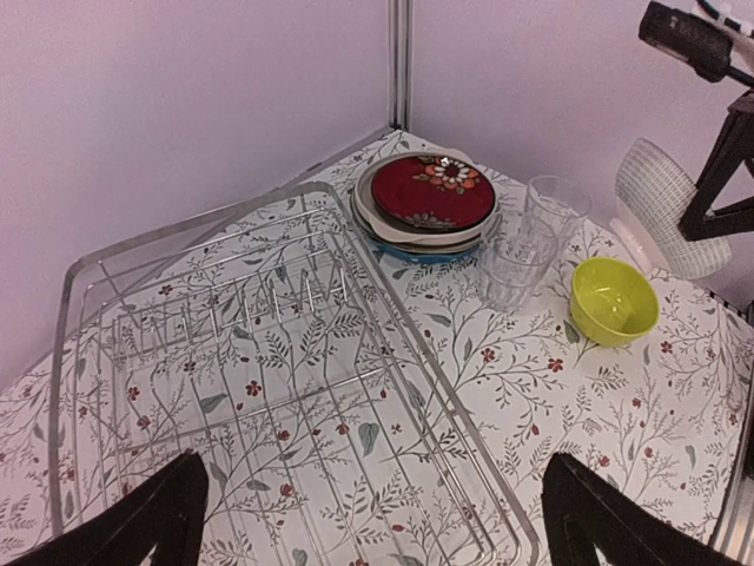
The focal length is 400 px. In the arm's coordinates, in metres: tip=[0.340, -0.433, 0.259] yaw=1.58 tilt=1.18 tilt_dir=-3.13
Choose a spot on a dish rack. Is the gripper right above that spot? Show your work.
Dish rack: pixel (257, 347)
Where the gripper would land: (375, 546)
Error right in the picture ≈ -0.126 m
Error up in the picture ≈ 0.197 m
Picture right, in the arm's axes = (cos(yaw), sin(yaw)) = (cos(1.58), sin(1.58)) = (-0.009, 1.000)
Picture up, in the arm's axes = (-sin(yaw), cos(yaw)) = (-1.000, -0.009)
Move = error right × picture right + error up × picture up = -0.126 × (-0.009, 1.000) + 0.197 × (-1.000, -0.009) = (-0.196, -0.128) m
Target = tip + move = (0.340, -0.433) + (-0.196, -0.128) = (0.144, -0.561) m
Distance to move = √((-0.196)² + (-0.128)²) = 0.234 m
Lined up (within 0.02 m)? 0.234 ≥ 0.02, so no
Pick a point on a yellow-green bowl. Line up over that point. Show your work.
Yellow-green bowl: pixel (614, 301)
Where the gripper would land: (375, 546)
Error right in the picture ≈ 0.289 m
Error up in the picture ≈ 0.242 m
Picture right, in the arm's axes = (cos(yaw), sin(yaw)) = (cos(1.58), sin(1.58)) = (-0.009, 1.000)
Picture up, in the arm's axes = (-sin(yaw), cos(yaw)) = (-1.000, -0.009)
Move = error right × picture right + error up × picture up = 0.289 × (-0.009, 1.000) + 0.242 × (-1.000, -0.009) = (-0.245, 0.287) m
Target = tip + move = (0.340, -0.433) + (-0.245, 0.287) = (0.095, -0.146) m
Distance to move = √((-0.245)² + 0.287²) = 0.377 m
Lined up to begin with (within 0.02 m)? 0.377 ≥ 0.02, so no
